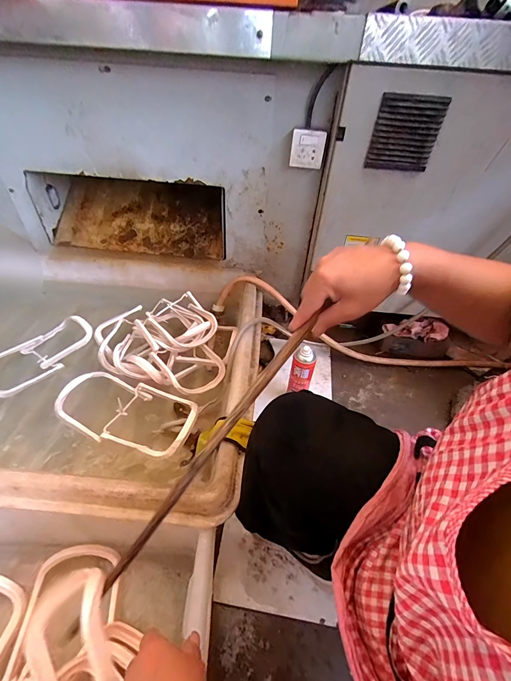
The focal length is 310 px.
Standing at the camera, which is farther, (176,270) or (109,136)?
(176,270)

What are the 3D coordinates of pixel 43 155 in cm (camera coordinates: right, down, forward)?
(-63.1, -55.0, 90.8)

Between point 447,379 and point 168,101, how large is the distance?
1256 millimetres

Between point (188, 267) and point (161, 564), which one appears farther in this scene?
point (188, 267)

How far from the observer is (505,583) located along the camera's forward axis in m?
0.18

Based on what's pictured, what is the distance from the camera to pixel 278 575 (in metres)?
0.66

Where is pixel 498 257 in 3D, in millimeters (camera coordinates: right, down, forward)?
(788, -270, 989)

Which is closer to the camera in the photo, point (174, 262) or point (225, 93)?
point (225, 93)

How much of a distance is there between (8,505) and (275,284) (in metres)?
0.95

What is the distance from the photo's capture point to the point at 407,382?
3.635 ft

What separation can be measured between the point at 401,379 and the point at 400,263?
92.5cm

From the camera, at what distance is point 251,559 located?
67.6 cm

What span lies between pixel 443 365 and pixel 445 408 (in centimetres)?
19.7

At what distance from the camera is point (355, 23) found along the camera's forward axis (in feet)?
2.15

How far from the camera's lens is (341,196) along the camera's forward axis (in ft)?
2.96

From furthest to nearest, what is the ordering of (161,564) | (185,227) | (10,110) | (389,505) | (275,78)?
(185,227), (10,110), (275,78), (161,564), (389,505)

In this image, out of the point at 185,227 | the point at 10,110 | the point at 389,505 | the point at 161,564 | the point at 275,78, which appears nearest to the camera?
the point at 389,505

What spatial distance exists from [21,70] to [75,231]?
0.45 meters

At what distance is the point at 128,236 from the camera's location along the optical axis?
1.10 m

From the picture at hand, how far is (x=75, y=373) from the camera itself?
916mm

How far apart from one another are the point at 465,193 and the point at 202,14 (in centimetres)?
80.2

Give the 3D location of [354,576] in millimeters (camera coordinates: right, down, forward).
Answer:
(119, 284, 367)

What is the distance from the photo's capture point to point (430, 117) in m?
0.78
